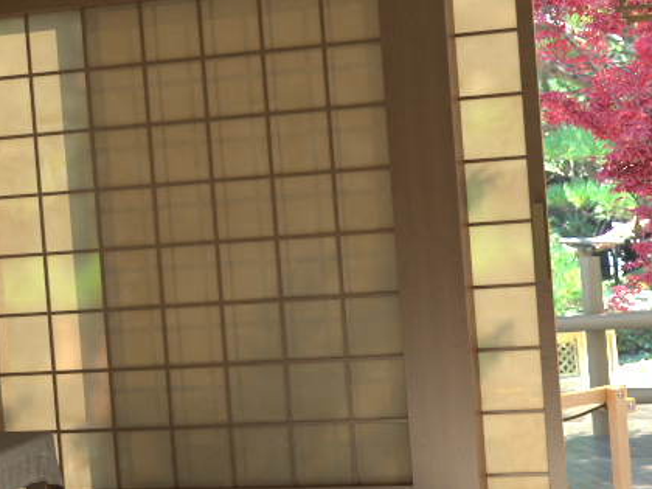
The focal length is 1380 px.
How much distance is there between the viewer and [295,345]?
5543 millimetres

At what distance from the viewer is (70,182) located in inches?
227

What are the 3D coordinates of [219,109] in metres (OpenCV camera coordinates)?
(-0.43, -0.55, 5.58)

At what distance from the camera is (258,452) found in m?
5.61

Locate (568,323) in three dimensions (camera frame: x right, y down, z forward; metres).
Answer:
(1.38, 0.45, 7.81)

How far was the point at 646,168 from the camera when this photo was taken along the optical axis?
26.9ft

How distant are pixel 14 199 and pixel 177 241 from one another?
2.46 ft

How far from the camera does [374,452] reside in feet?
18.0

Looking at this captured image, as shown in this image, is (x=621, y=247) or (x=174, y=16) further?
(x=621, y=247)

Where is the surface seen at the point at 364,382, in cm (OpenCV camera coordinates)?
(15, 55, 547)

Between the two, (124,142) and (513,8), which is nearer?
(513,8)

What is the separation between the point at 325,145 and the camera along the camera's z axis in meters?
5.47

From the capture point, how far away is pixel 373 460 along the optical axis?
5.48m

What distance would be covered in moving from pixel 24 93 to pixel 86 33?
0.38 metres

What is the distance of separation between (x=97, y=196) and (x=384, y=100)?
4.20ft

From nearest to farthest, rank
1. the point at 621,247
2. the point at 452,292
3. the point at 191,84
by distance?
1. the point at 452,292
2. the point at 191,84
3. the point at 621,247

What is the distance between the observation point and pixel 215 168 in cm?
559

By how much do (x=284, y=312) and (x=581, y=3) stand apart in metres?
4.32

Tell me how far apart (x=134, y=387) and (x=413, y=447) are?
1.22 m

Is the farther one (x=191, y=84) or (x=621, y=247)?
(x=621, y=247)

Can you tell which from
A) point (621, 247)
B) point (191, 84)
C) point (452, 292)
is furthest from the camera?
point (621, 247)

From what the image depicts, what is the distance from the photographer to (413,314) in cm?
531

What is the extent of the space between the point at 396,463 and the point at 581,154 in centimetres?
633
